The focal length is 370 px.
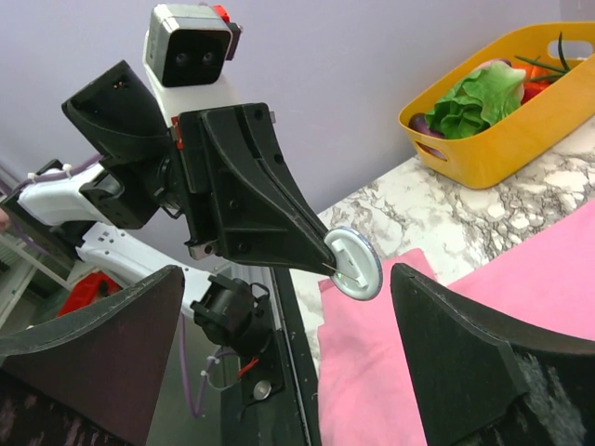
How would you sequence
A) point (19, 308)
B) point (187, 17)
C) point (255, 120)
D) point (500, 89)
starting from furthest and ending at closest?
1. point (19, 308)
2. point (500, 89)
3. point (255, 120)
4. point (187, 17)

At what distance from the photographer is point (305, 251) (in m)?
0.213

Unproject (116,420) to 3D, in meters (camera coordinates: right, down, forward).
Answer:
(-0.048, 0.051, 0.095)

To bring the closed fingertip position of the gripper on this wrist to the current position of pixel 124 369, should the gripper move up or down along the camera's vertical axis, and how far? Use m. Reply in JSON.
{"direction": "down", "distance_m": 0.020}

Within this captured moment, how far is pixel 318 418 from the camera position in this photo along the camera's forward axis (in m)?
0.466

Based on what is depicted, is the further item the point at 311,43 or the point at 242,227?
the point at 311,43

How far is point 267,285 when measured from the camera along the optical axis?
2.323 feet

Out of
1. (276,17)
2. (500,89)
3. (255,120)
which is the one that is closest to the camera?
(255,120)

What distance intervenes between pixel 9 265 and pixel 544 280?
117.96 inches

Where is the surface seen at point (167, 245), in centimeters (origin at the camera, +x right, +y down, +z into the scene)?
(-29.4, 4.6, 80.9)

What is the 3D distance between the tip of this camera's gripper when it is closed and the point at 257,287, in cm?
57.4

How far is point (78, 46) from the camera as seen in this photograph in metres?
0.576

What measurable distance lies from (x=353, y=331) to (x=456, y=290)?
0.152 m

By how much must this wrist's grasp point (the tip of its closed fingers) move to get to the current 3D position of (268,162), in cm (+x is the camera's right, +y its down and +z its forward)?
(-1.4, -6.0, 8.4)

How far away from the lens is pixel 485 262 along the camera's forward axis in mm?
503

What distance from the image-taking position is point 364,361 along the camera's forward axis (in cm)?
48.4

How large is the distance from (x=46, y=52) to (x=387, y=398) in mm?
713

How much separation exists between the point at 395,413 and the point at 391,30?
2.039 ft

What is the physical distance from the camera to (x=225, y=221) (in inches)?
9.39

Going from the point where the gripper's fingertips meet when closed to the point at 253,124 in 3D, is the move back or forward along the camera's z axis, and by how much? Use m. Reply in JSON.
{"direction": "forward", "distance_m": 0.087}

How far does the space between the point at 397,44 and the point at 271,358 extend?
1.952 feet

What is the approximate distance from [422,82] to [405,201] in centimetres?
24.4

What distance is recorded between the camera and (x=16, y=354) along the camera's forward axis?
2.49 inches

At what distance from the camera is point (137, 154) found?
0.918 feet

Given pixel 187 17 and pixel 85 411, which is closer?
pixel 85 411

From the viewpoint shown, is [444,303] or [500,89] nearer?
[444,303]

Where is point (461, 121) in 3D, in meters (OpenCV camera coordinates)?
(0.246, -0.158, 0.552)
